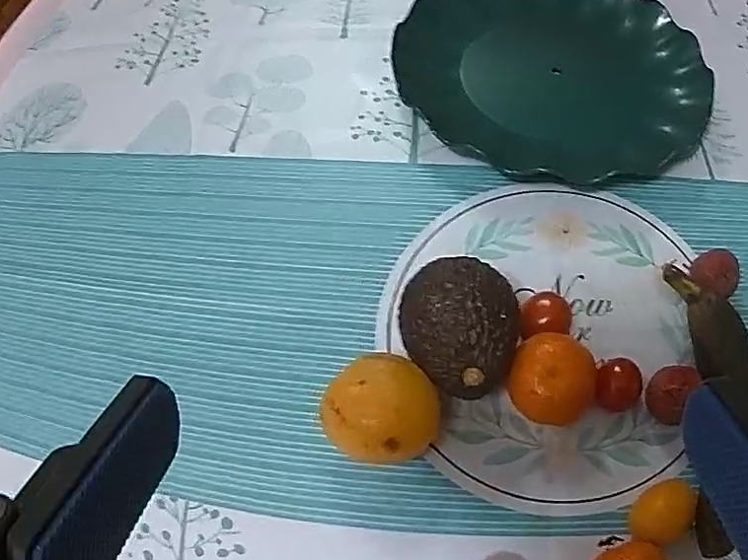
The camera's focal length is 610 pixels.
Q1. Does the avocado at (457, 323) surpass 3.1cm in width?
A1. yes

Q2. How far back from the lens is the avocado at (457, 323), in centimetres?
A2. 27.1

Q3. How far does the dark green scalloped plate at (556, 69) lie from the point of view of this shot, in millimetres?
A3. 446

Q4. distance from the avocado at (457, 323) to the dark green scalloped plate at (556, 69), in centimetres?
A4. 25.2

